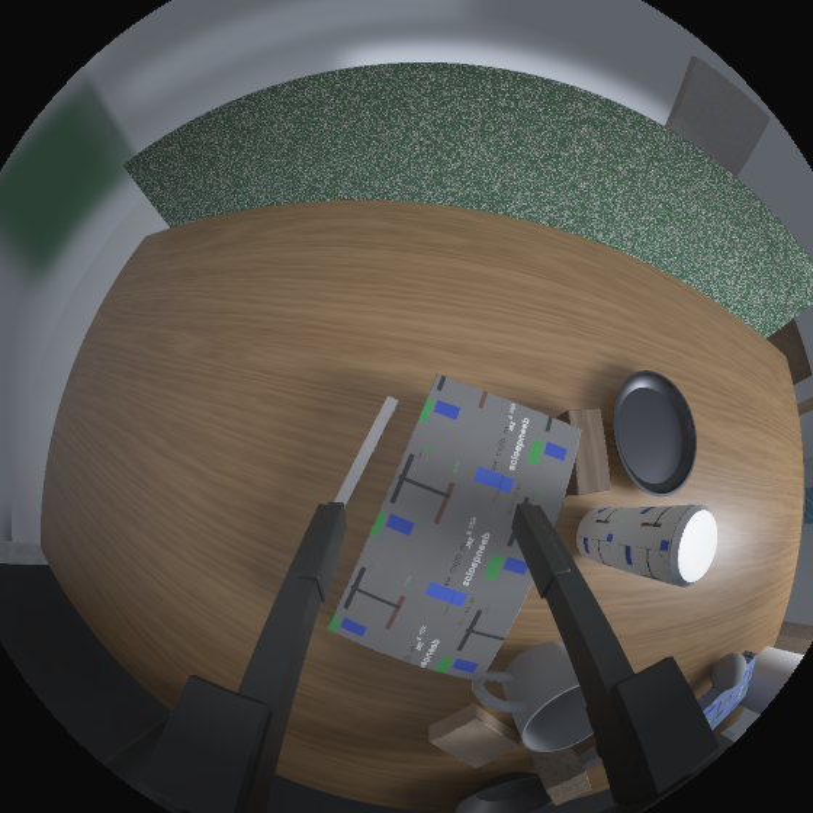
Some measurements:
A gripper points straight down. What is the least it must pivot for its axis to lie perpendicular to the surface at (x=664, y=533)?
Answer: 90 degrees
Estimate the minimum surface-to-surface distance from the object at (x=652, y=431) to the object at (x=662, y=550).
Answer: 33 mm
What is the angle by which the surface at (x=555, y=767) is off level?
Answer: 90 degrees
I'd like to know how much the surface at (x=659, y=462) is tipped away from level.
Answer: 0 degrees
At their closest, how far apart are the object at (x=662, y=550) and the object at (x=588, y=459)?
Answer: 17 mm
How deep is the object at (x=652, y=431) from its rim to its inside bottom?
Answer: 14 mm
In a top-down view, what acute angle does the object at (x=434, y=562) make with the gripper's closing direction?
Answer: 69 degrees
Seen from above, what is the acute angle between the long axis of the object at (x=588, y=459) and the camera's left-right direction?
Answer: 89 degrees
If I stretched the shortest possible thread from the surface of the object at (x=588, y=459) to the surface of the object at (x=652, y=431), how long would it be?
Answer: 21 mm
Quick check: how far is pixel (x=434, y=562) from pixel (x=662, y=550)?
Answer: 154 mm
